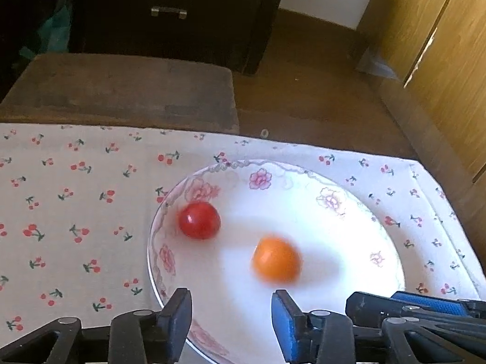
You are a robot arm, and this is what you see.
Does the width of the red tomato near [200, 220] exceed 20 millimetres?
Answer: Yes
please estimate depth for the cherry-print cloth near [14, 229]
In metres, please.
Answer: Around 0.230 metres
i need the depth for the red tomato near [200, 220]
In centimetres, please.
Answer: Around 24.7 centimetres
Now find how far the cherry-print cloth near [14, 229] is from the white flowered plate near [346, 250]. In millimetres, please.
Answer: Around 266 millimetres
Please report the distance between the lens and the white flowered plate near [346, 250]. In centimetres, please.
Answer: Around 27.5 centimetres
